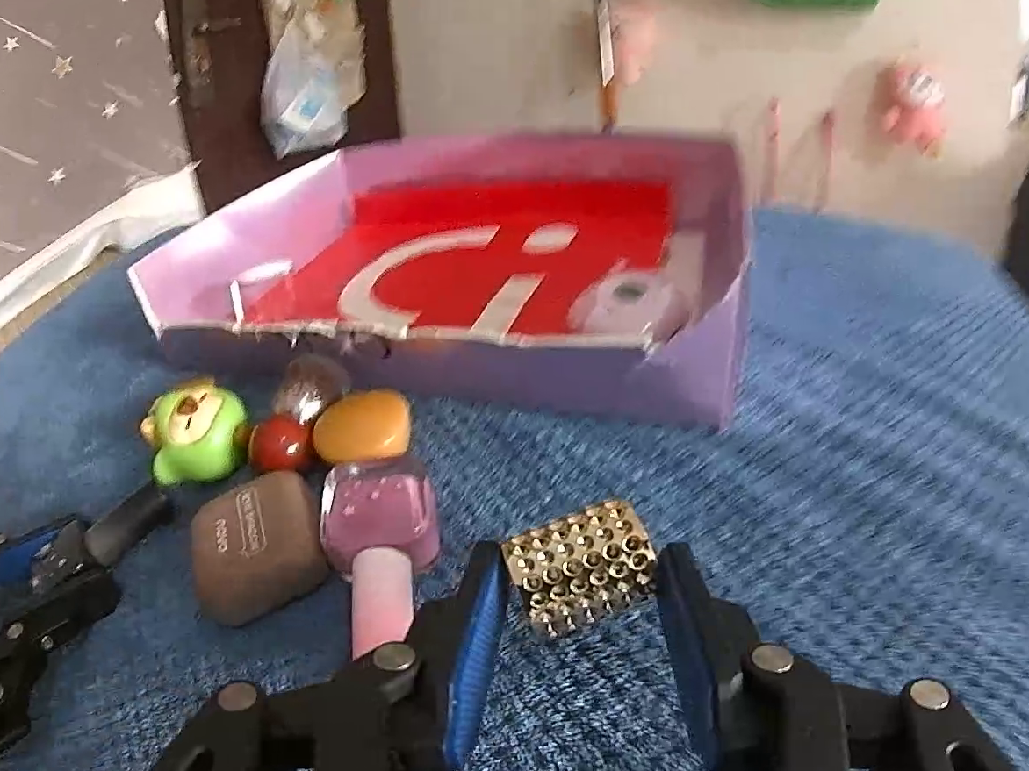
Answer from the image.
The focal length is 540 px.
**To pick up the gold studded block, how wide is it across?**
around 29 mm

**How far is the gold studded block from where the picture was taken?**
around 108 mm

